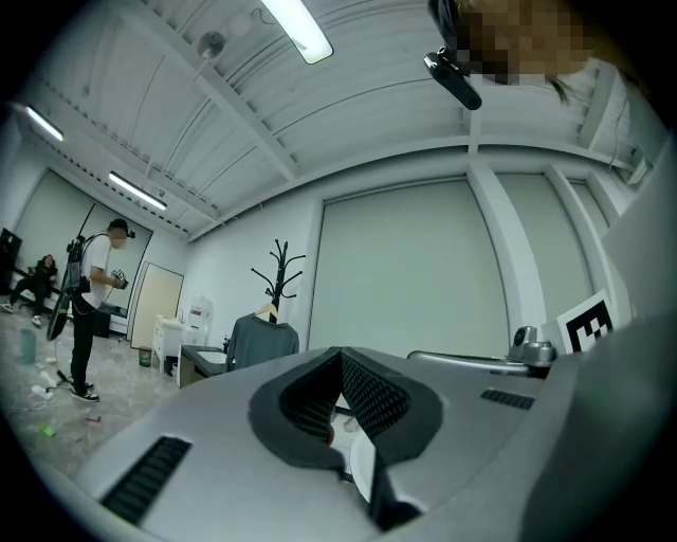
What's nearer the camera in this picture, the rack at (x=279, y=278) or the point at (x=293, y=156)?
the rack at (x=279, y=278)
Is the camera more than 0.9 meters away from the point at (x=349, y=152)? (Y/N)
Y
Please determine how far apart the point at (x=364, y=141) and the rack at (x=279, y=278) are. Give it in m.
about 1.61 meters
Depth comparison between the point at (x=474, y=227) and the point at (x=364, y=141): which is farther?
the point at (x=364, y=141)
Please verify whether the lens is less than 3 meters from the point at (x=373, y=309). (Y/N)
Y
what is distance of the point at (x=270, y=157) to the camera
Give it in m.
about 1.40 meters
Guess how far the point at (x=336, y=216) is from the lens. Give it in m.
about 1.75 meters
